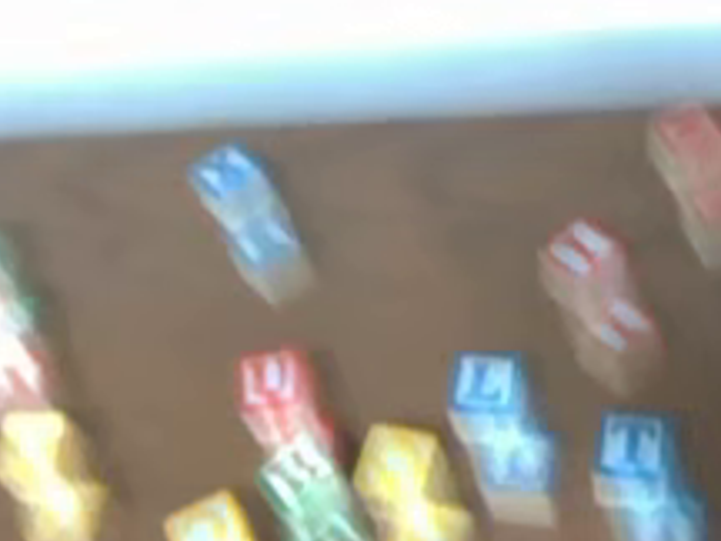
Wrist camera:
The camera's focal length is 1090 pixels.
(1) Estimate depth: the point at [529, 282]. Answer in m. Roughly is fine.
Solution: Somewhere near 0.53 m.
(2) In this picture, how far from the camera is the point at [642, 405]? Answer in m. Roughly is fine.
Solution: Approximately 0.48 m.
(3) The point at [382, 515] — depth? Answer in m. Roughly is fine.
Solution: I'd estimate 0.47 m.
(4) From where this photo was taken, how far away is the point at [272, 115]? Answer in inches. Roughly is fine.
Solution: About 25 in from the camera.
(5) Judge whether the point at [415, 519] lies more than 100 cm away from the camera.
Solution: no
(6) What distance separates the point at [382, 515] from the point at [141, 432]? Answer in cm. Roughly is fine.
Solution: ~13 cm
